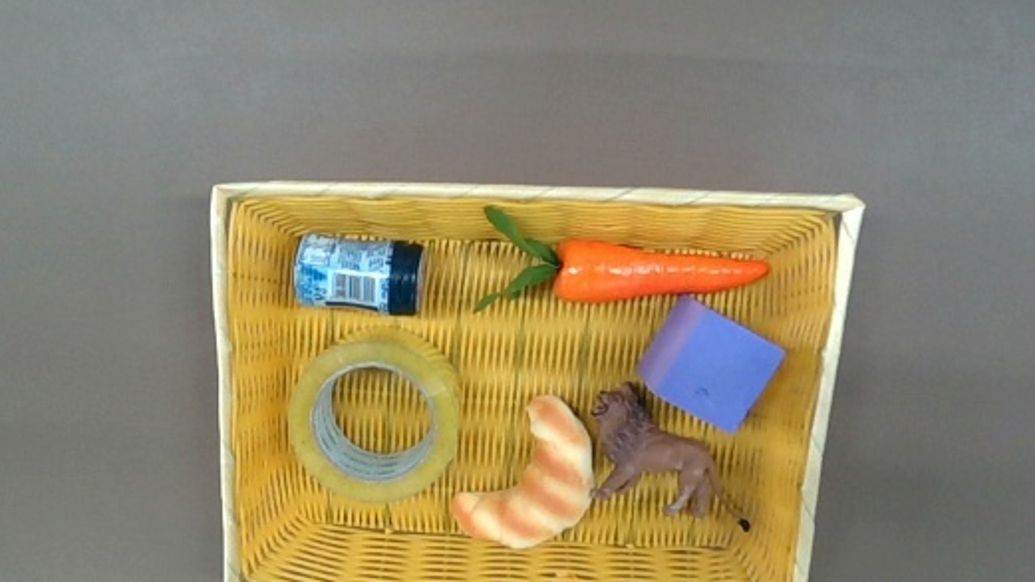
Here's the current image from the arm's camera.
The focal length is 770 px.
Query: If you crop this photo from the bottom edge upward, is the croissant at (521, 515) the last of the two to be cut away, compared with the carrot at (591, 271)?
Result: No.
Query: Turning the image 90 degrees counterclockwise, in which half would the yellow basket at (304, 549) land, bottom or top?
Result: Bottom.
Query: Would a block dropped immediately to the image-left of the croissant at (521, 515) crowd the space between the croissant at (521, 515) and the tape at (348, 469)?
Result: Yes.
Query: From one position equally far from both, which of the tape at (348, 469) or the yellow basket at (304, 549) would still fit entirely in the frame at a tighter zoom?
Result: The tape.
Query: If a printer prints this photo starting from its top edge, which of the carrot at (591, 271) or the tape at (348, 469) gets printed first?
Result: The carrot.
Query: Which side of the carrot at (591, 271), right or left in the camera view, faces away from the tape at (348, 469)?
Result: Right.
